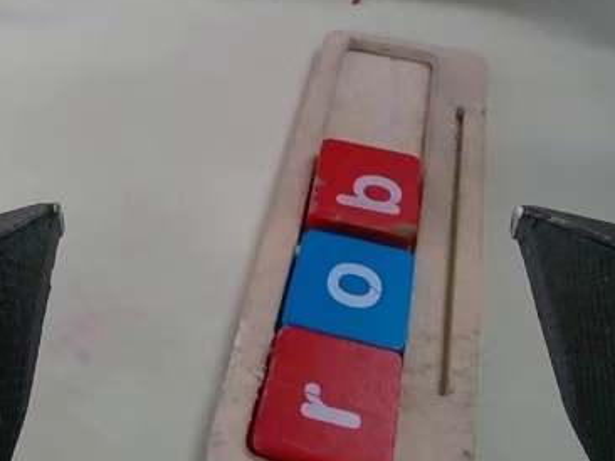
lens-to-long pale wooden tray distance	23 centimeters.
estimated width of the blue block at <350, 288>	3 centimeters.
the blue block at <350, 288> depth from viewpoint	17 centimeters.
